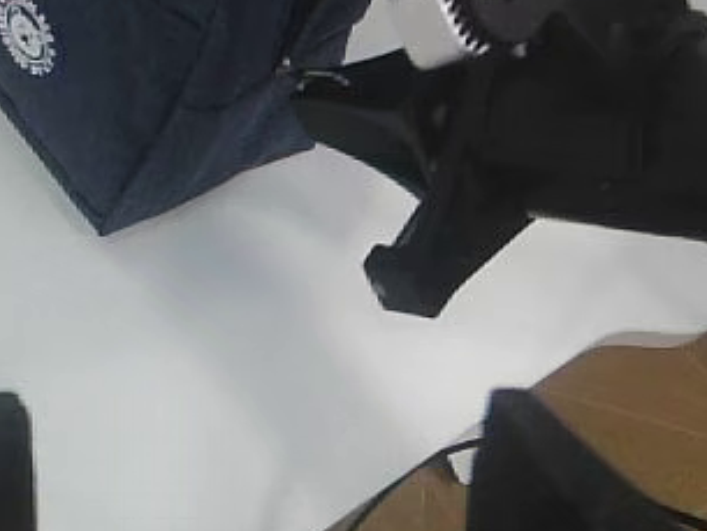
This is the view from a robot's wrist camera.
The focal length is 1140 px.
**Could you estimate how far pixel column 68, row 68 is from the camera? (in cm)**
Roughly 41.8 cm.

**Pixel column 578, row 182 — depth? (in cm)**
Pixel column 578, row 182 sits about 32.8 cm away.

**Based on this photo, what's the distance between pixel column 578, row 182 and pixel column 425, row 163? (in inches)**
Roughly 1.8 in in a straight line.

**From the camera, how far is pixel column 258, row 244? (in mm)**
I'd estimate 495 mm.

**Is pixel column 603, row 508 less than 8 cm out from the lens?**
No

